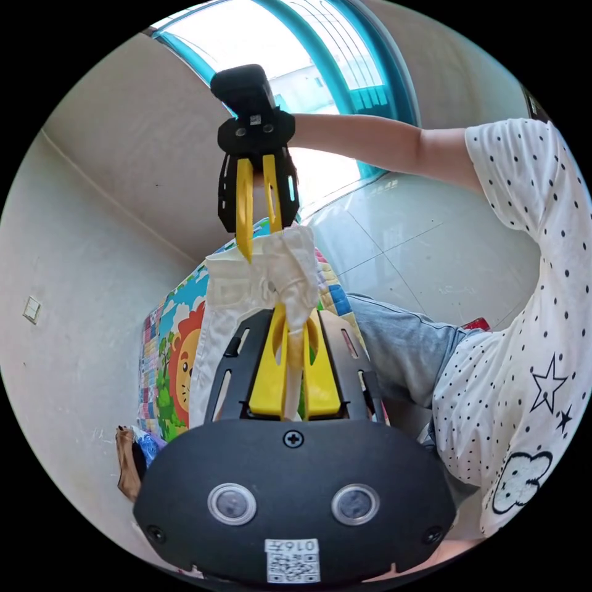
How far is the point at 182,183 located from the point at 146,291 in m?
1.190

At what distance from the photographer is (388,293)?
1.306 meters

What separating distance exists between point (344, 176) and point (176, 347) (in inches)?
104.75

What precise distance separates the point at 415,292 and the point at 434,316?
241 mm

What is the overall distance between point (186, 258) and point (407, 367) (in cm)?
267.5

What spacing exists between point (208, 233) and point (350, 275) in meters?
1.817

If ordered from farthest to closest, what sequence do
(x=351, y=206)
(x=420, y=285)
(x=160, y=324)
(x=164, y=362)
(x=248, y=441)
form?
(x=351, y=206)
(x=420, y=285)
(x=160, y=324)
(x=164, y=362)
(x=248, y=441)

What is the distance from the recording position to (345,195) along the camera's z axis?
2.021 metres

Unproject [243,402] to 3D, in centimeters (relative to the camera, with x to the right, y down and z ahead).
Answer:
(-2.2, 4.1, 6.2)

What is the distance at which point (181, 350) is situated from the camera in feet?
2.390

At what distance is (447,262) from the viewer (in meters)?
1.145

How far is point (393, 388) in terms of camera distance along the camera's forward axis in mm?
593

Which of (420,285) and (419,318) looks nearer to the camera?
(419,318)

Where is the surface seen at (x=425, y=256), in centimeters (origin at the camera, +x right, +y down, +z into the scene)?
(110.3, -39.6, 126.2)

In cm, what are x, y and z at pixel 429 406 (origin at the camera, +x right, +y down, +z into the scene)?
(51.2, 40.9, 49.5)

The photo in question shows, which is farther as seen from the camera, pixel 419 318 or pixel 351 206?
pixel 351 206

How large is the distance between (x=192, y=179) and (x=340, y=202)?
1765 mm

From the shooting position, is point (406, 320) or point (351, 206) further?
point (351, 206)

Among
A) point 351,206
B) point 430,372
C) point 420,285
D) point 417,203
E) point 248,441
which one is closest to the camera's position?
point 248,441

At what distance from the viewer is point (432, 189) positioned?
57.39 inches

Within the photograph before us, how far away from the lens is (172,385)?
686 mm

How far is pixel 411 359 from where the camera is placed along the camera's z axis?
1.704 ft

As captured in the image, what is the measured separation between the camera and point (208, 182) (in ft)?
4.772
